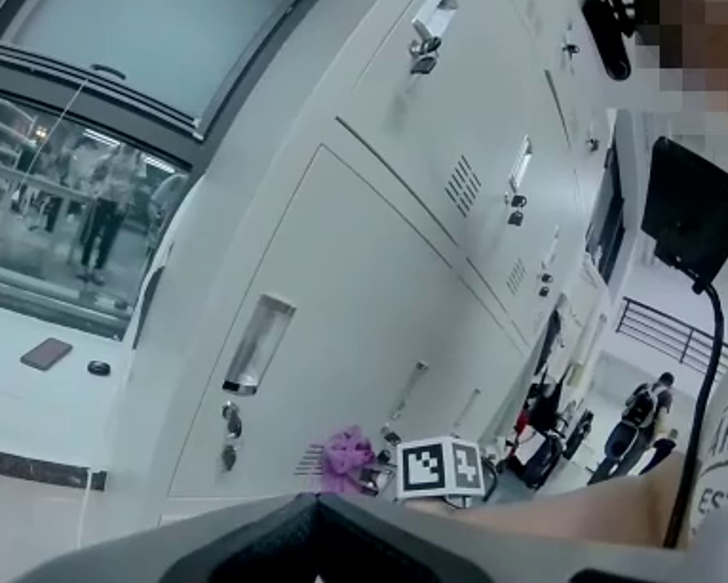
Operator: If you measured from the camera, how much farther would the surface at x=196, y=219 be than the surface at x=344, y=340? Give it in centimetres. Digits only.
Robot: 7.4
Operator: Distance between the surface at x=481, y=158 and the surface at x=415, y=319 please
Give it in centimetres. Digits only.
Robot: 26.1
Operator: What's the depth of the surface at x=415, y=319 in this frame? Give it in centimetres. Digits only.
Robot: 41.7
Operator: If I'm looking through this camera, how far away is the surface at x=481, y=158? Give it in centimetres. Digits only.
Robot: 42.2
